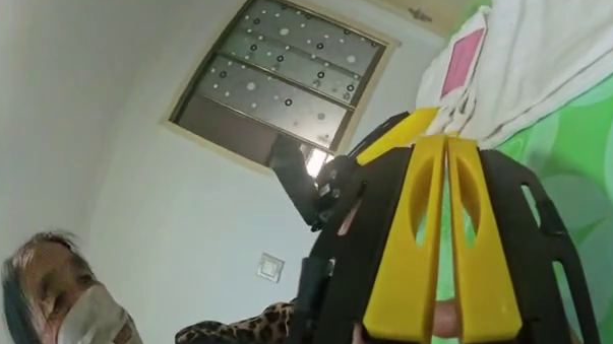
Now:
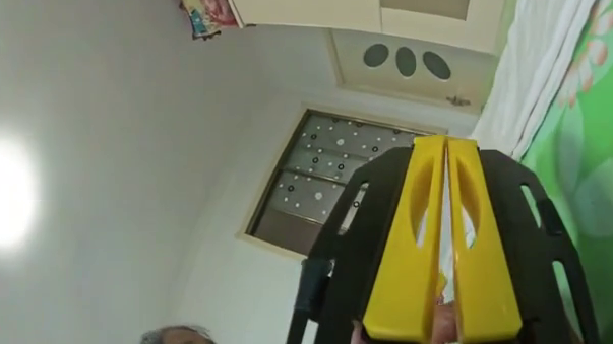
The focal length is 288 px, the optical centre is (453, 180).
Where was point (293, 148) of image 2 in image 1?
[232, 31]
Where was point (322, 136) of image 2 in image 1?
[266, 22]
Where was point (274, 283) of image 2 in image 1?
[194, 177]
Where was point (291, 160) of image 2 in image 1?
[227, 44]
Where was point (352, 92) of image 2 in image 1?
out of view
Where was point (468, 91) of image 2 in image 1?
[433, 8]
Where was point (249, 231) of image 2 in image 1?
[173, 118]
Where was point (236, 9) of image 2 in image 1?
out of view
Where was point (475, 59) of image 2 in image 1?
out of view
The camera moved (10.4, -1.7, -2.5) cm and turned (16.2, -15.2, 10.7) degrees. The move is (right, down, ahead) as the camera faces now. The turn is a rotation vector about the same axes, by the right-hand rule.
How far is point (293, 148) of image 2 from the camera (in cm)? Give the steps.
Match in image 1: (232, 31)
Lens distortion: too large to triangulate
Depth by eye: about 289.2 cm
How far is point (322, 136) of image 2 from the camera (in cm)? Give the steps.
Match in image 1: (266, 22)
Lens distortion: too large to triangulate
Depth by eye: about 297.8 cm
